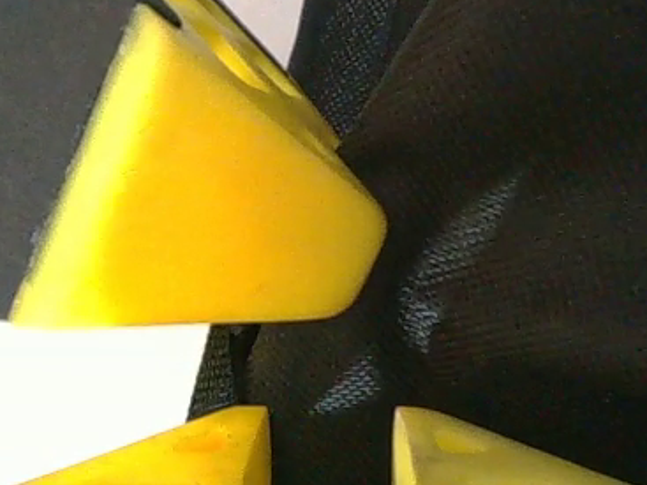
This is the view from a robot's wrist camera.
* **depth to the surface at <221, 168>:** 7 centimetres
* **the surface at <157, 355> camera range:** 26 centimetres
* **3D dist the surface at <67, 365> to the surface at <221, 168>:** 25 centimetres
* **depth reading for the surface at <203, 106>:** 7 centimetres
